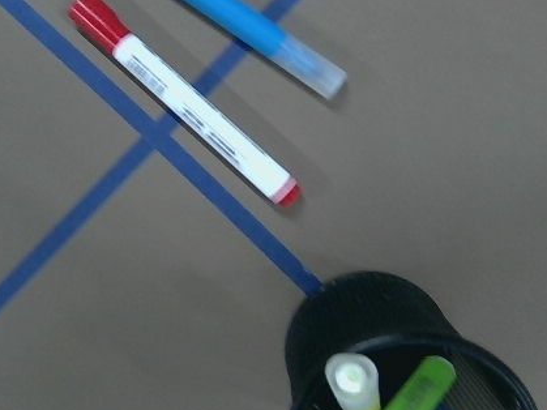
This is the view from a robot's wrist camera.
Compute the depth of the spot at (327, 263) in camera coordinates.
A) 299 millimetres
B) 577 millimetres
A
Let me know the depth of the spot at (188, 37).
A) 152 millimetres
B) 279 millimetres
B
What's the camera's distance to the spot at (454, 80)?
A) 642 millimetres
B) 430 millimetres
C) 289 millimetres
D) 193 millimetres
C
Say which is more distant from the camera: the spot at (414, 77) or the spot at (343, 380).
A) the spot at (414, 77)
B) the spot at (343, 380)
A
What is the true 3D distance from the spot at (343, 380) to the spot at (451, 263)?
A) 67 millimetres
B) 107 millimetres
B
Where along the depth axis is the spot at (451, 263), counting from the camera?
A) 93 millimetres
B) 302 millimetres
C) 168 millimetres
B
How far is the spot at (118, 196) from me, looking through this camera?
A) 765 millimetres
B) 177 millimetres
C) 288 millimetres
D) 470 millimetres
C
